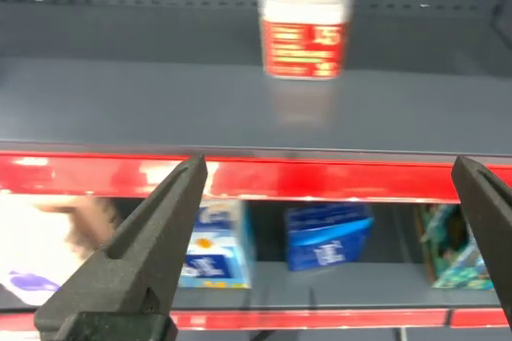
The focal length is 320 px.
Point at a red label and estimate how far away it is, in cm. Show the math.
Position in the image: (303, 47)
Edge pixels: (264, 48), (342, 52)
Size in pixels = √((342 - 264)² + (52 - 48)²) = 78 px
Physical size ≈ 7.6 cm
Depth = focal length × physical size / size in pixels = 320 × 7.6 / 78 = 31.2 cm
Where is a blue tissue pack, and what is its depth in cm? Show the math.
Position in the image: (329, 226)
Edge pixels: (287, 241), (371, 228)
Size in pixels = √((371 - 287)² + (241 - 228)²) = 85 px
Physical size ≈ 14.3 cm
Depth = focal length × physical size / size in pixels = 320 × 14.3 / 85 = 53.8 cm
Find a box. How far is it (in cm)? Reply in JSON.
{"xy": [220, 251], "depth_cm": 48.4}
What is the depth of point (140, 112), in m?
0.294
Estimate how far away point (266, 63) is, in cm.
35.2
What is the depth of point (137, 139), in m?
0.271
